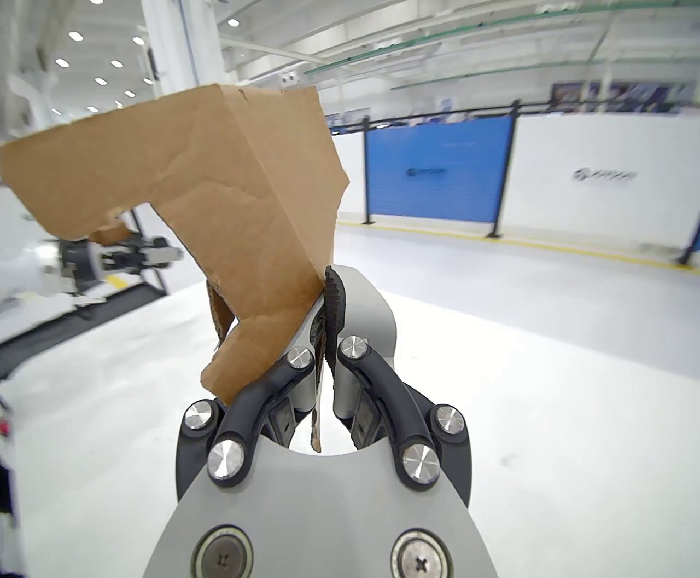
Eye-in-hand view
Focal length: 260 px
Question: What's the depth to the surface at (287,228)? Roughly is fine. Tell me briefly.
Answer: The surface at (287,228) sits 4 inches from the camera.

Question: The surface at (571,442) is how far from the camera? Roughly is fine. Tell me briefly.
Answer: The scene depth at the surface at (571,442) is 10 inches.

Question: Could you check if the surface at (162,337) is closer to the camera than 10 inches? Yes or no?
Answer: No

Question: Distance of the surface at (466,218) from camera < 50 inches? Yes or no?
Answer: No

